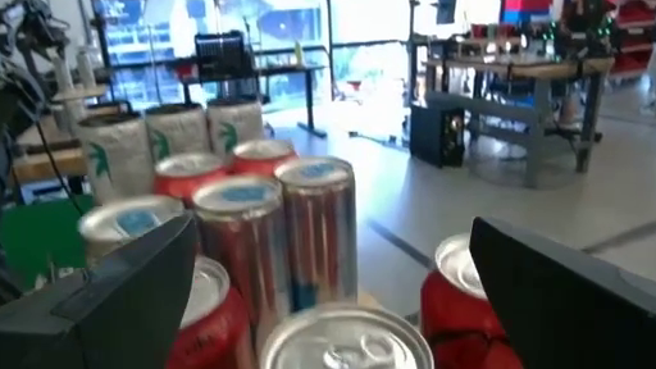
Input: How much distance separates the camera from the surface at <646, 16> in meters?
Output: 4.12 m
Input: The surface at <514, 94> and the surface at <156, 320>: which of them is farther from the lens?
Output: the surface at <514, 94>
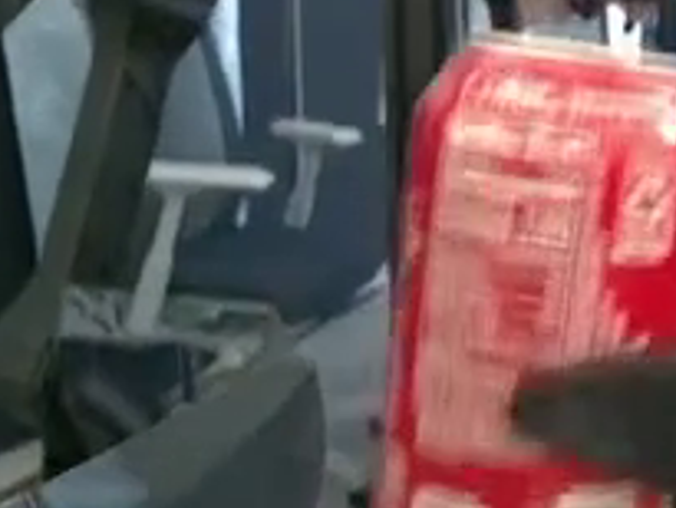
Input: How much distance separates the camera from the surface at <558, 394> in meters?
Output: 0.19 m
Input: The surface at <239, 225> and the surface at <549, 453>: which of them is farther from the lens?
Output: the surface at <239, 225>
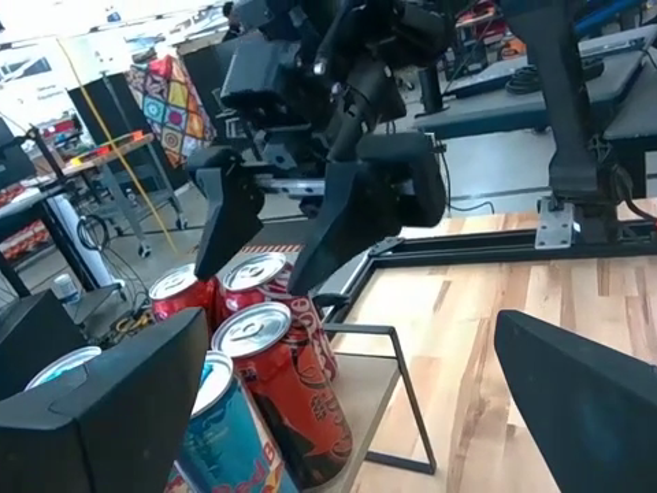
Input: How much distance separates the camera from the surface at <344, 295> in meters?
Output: 0.77 m
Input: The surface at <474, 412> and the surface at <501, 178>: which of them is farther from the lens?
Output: the surface at <501, 178>
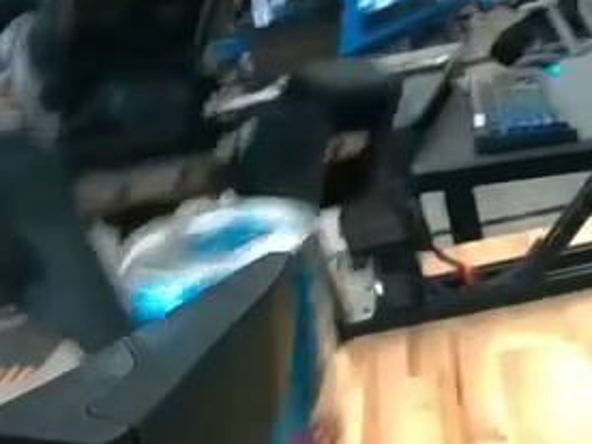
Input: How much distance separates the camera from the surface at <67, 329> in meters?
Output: 0.19 m
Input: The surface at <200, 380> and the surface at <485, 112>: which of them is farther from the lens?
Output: the surface at <485, 112>
